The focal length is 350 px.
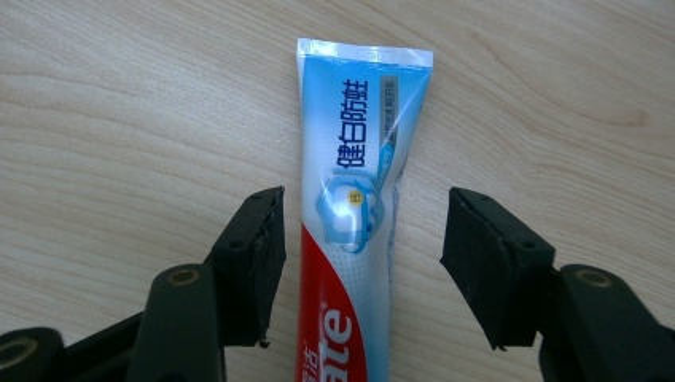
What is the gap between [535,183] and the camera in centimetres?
16.8

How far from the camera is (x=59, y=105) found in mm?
148

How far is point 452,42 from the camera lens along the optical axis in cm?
16.9

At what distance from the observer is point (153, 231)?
0.148 m

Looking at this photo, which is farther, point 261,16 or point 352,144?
point 261,16

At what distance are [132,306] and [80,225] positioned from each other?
0.041m

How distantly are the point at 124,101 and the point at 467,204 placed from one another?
0.147m

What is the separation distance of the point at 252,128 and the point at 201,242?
0.180 ft

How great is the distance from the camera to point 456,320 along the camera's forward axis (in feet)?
0.523

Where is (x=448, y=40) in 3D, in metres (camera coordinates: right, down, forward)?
(0.055, -0.074, 0.169)

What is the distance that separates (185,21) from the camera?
0.513 ft

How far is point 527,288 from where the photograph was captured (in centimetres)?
7.2

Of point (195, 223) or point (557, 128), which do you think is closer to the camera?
point (195, 223)

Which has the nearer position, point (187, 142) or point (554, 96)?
point (187, 142)

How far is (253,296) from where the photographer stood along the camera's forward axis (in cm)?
7.3

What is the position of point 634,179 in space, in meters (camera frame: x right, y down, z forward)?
(0.151, -0.006, 0.175)

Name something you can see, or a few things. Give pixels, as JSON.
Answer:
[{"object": "toothpaste tube", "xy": [358, 198]}]

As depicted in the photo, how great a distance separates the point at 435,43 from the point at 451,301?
0.405 feet
